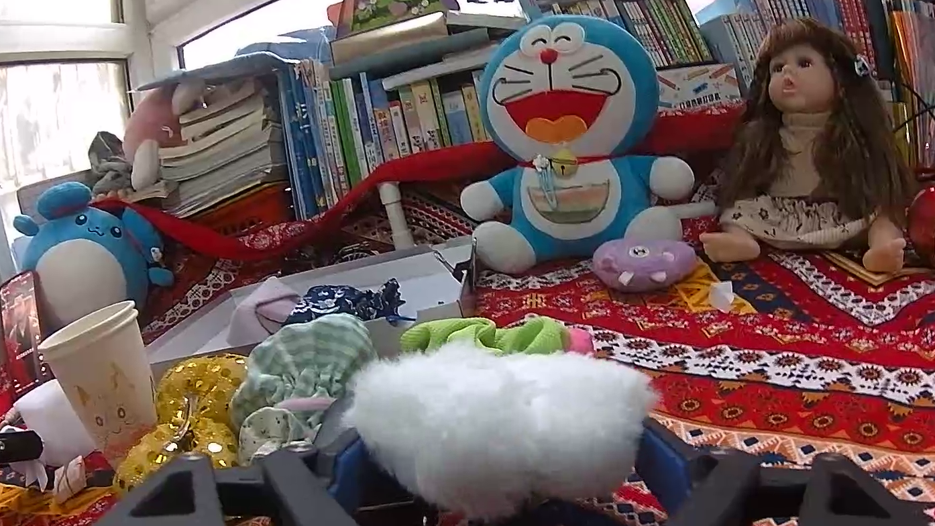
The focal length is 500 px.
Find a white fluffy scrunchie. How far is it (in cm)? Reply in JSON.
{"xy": [500, 423], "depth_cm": 11.2}
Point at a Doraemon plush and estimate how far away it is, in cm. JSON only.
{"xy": [571, 144], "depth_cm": 42.9}
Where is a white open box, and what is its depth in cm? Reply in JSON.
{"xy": [423, 285], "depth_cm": 49.7}
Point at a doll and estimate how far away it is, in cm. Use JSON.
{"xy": [812, 144], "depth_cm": 37.0}
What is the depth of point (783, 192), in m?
0.394
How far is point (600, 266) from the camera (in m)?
0.375
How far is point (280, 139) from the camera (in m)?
0.588
